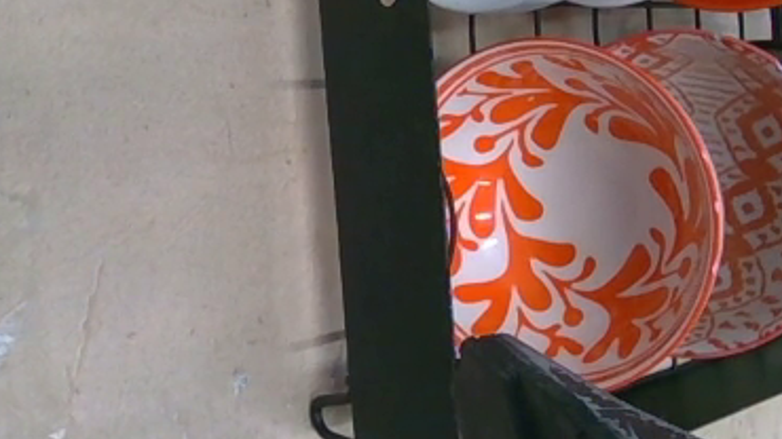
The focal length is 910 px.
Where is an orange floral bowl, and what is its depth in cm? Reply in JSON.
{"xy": [768, 129], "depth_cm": 32.1}
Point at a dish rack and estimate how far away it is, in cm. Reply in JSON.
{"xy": [396, 41], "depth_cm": 26.5}
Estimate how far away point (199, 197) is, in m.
0.300
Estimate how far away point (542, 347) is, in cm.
31.1
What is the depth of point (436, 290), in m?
0.260
